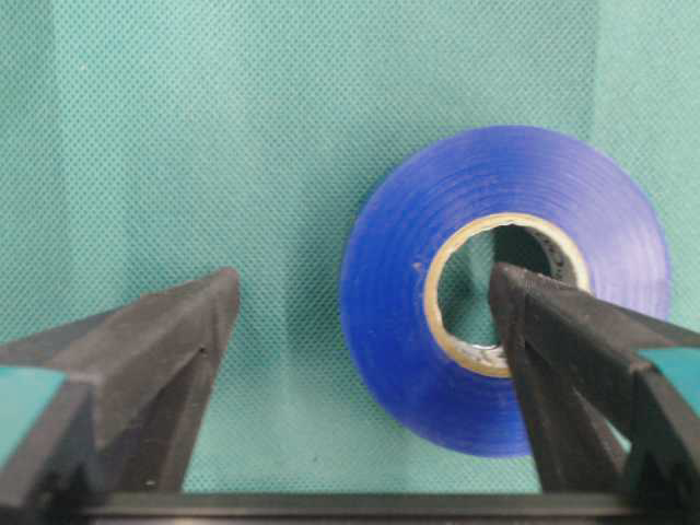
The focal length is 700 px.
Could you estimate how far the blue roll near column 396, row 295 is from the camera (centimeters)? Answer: 14.7 cm
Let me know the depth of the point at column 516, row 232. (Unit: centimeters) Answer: 16.6 cm
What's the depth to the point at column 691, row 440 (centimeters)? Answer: 8.0 cm
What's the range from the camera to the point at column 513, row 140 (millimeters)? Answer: 146 mm
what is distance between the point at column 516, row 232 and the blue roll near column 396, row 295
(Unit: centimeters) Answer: 3.9 cm
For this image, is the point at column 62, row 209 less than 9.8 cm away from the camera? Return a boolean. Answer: False
